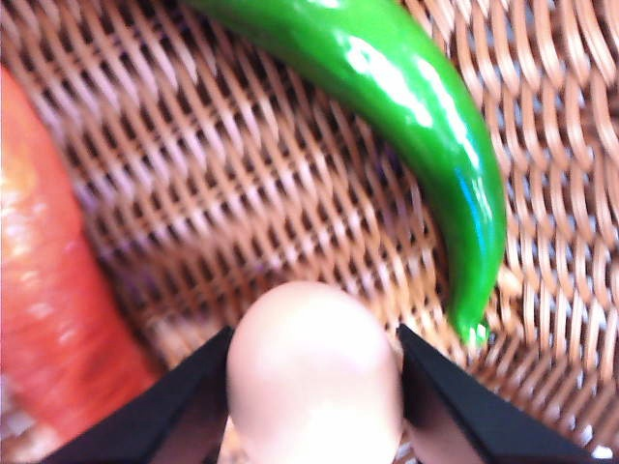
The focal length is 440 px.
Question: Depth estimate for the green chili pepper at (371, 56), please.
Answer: 9.2 centimetres.

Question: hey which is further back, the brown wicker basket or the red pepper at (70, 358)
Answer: The brown wicker basket.

